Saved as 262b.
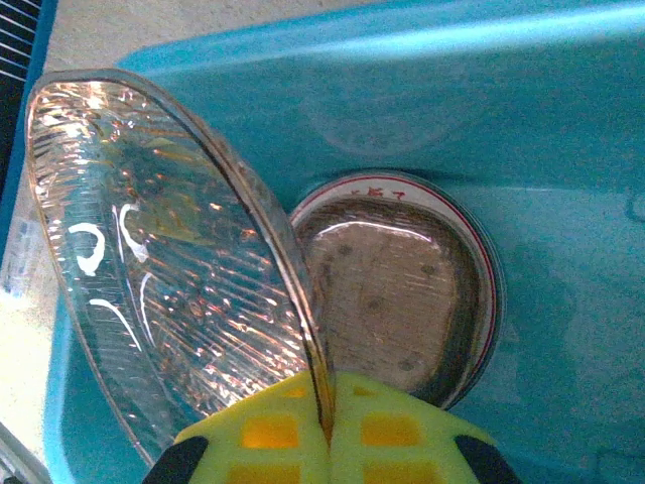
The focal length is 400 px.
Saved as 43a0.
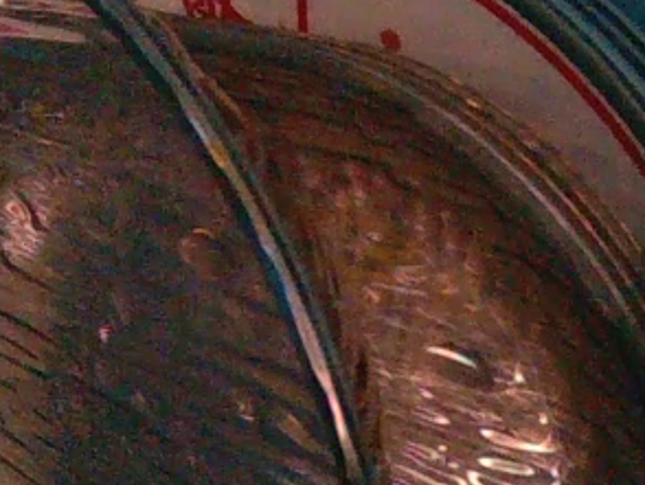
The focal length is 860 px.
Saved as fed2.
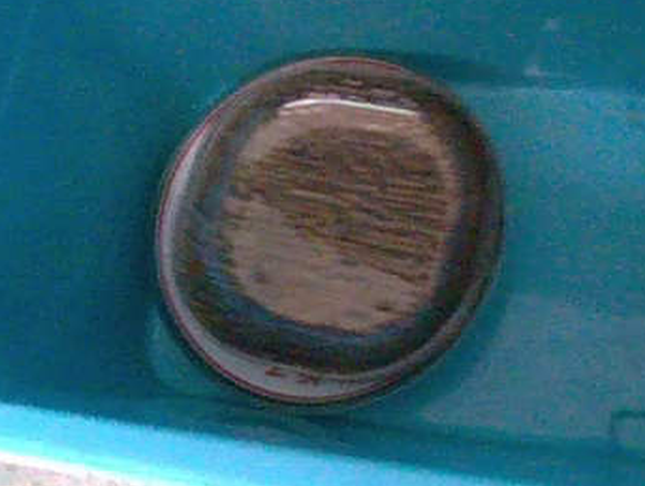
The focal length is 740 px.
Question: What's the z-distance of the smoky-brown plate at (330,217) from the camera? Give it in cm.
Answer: about 35.3 cm

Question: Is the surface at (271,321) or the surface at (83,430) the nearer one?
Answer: the surface at (83,430)

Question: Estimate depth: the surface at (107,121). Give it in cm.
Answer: about 36.0 cm

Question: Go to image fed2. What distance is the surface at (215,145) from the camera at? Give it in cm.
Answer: about 36.8 cm

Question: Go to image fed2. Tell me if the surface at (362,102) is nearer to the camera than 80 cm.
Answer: yes

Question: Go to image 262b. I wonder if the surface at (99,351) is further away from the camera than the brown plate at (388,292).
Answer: no

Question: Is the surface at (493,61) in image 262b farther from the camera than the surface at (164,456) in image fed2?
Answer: no

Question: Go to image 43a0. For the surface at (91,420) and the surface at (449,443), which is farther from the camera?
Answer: the surface at (91,420)

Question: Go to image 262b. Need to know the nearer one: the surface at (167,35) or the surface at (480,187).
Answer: the surface at (480,187)

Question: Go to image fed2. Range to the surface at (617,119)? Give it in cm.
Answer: about 36.1 cm

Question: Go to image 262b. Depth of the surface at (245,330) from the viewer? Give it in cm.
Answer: about 13.5 cm

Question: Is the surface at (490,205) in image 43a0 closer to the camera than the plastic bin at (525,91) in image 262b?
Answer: yes

